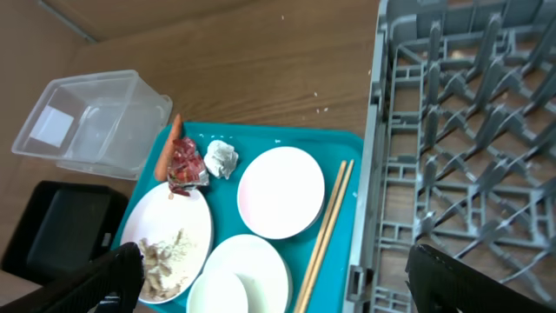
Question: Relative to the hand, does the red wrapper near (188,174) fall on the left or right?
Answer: left

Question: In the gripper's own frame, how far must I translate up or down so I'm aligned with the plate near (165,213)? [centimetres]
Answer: down: 22.1 cm

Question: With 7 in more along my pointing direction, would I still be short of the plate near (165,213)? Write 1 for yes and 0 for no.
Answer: 1

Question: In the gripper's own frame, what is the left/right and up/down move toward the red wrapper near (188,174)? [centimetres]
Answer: left: 14.8 cm, then down: 15.3 cm

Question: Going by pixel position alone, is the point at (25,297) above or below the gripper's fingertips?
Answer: below

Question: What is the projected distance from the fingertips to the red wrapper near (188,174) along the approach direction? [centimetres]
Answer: 34.2 cm

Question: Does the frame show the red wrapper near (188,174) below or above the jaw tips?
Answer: above

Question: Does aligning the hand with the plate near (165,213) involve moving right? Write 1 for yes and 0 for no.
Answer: 0

